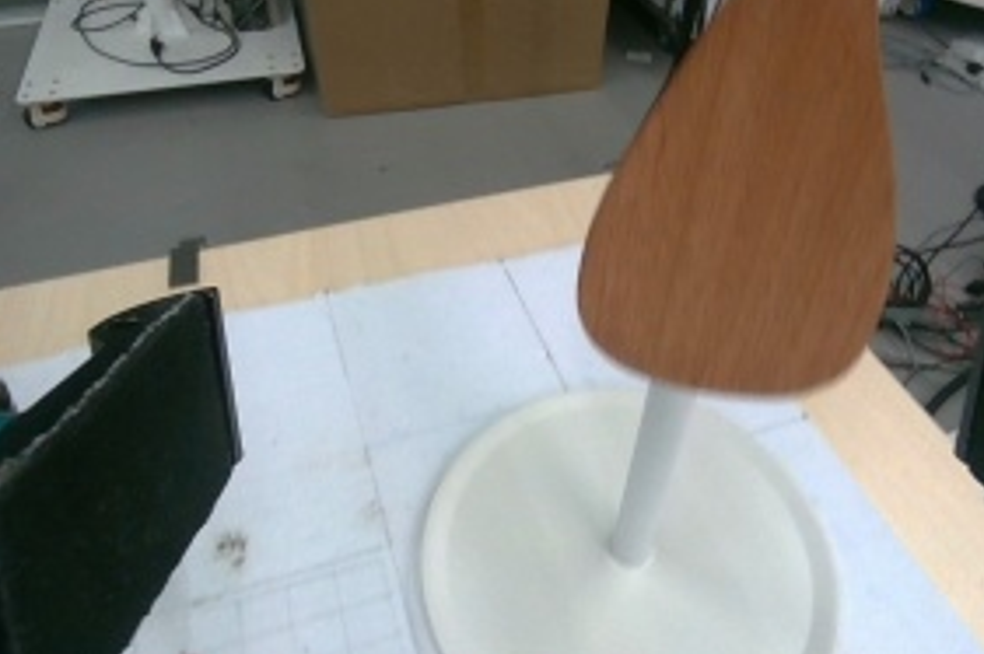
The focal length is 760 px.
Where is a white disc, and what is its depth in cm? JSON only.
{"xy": [562, 627], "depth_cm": 35.5}
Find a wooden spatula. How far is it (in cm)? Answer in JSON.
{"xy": [744, 236], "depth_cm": 18.1}
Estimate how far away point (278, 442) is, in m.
0.441
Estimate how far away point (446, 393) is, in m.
0.470
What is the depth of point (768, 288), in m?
0.189
